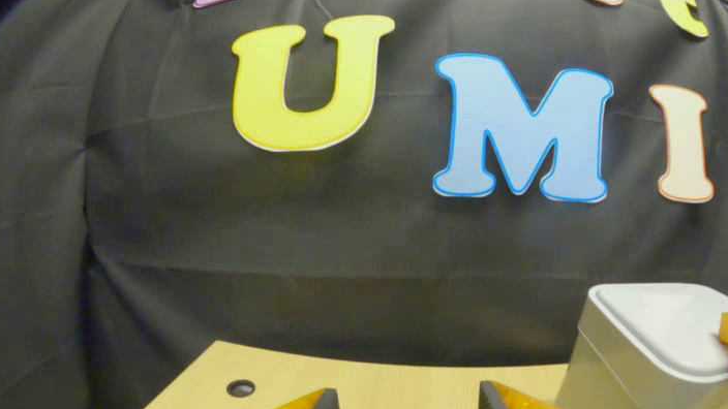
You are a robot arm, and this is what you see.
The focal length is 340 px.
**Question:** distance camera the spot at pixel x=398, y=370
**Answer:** Depth: 23.3 inches.

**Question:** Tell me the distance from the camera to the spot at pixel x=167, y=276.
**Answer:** Maybe 27.6 inches.

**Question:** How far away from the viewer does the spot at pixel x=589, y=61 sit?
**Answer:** It's about 21.5 inches away.

